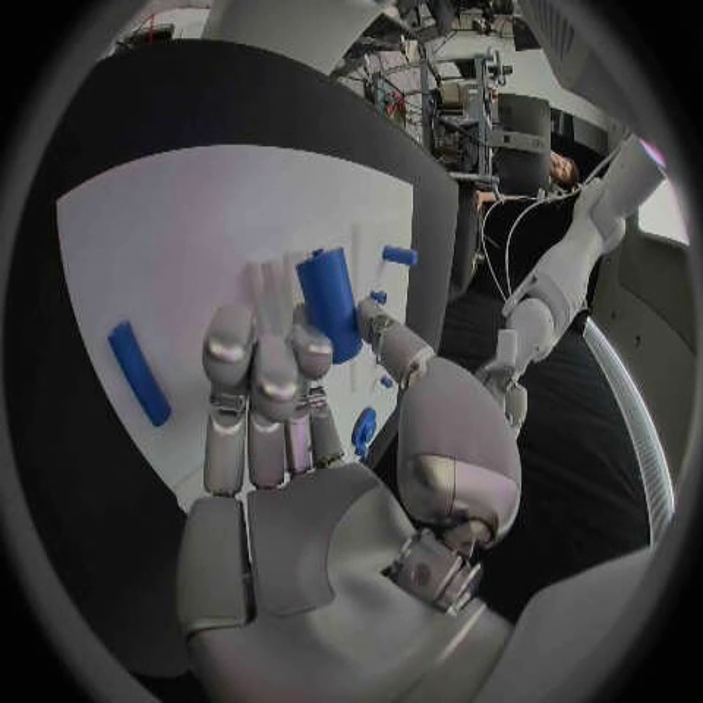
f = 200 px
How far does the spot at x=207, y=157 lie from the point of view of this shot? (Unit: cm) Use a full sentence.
Seen from the camera, the spot at x=207, y=157 lies at a depth of 8 centimetres.
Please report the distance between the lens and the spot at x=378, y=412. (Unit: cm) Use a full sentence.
The distance between the lens and the spot at x=378, y=412 is 37 centimetres.
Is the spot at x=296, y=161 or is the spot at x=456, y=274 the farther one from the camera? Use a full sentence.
For the spot at x=296, y=161 versus the spot at x=456, y=274, the deeper object is the spot at x=456, y=274.
